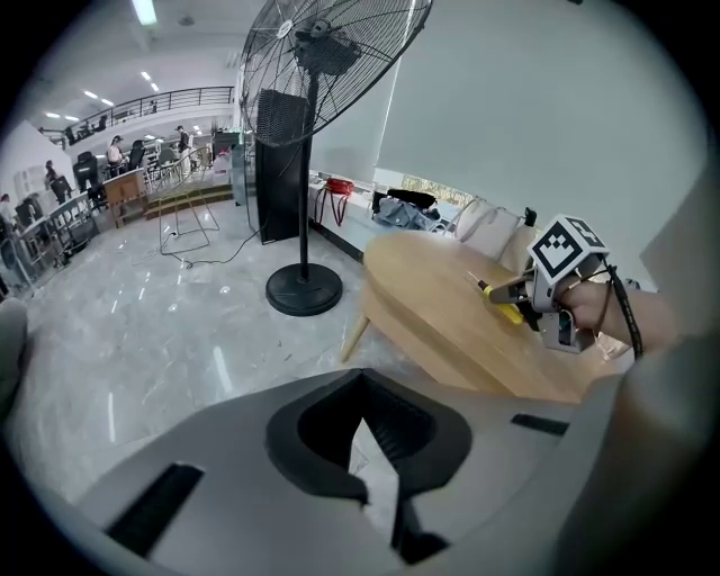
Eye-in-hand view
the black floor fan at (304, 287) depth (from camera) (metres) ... 0.843
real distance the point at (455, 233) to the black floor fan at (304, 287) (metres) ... 0.776
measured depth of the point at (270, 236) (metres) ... 1.211
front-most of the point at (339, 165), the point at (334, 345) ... point at (334, 345)
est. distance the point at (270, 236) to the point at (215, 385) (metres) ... 1.091
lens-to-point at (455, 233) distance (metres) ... 0.704
